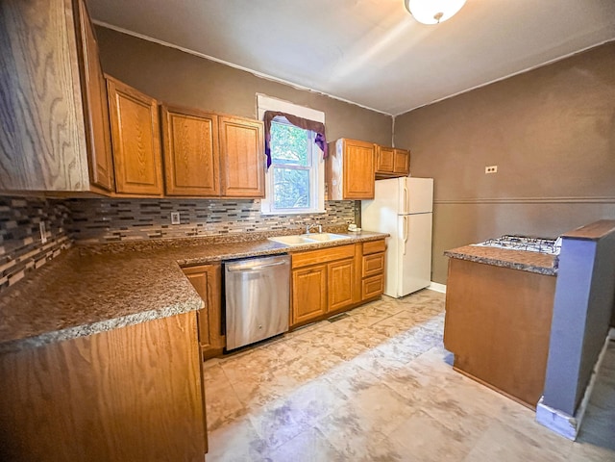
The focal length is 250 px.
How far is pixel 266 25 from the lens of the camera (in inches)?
77.9

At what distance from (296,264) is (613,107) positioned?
3262 millimetres

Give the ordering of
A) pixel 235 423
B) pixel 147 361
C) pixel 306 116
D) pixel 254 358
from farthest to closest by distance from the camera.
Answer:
1. pixel 306 116
2. pixel 254 358
3. pixel 235 423
4. pixel 147 361

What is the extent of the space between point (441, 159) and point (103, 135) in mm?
3761

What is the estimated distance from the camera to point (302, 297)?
8.43 ft

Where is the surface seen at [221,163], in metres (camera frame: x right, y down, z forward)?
(-0.79, -0.62, 2.28)

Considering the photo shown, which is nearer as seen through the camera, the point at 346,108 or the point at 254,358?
the point at 254,358

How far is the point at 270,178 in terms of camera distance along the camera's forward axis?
9.61 ft

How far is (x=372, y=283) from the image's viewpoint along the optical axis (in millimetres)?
3209

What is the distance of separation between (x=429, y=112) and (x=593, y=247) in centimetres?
295

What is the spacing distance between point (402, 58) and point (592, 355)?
2.87 metres

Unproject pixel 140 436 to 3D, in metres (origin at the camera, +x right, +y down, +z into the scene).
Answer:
(-0.67, 0.82, 1.00)

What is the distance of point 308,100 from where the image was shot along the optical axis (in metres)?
3.16

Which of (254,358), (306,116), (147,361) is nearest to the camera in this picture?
(147,361)

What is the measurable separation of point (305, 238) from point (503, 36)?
265 cm

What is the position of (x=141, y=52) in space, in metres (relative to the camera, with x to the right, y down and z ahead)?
(-1.44, -1.55, 2.17)

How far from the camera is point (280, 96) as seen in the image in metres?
2.92

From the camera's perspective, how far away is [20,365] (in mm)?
807

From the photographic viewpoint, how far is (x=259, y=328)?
229cm

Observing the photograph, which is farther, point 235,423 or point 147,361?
point 235,423

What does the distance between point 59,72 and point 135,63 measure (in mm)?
1604

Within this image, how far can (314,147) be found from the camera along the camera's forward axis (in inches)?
130

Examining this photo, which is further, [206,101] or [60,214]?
[206,101]
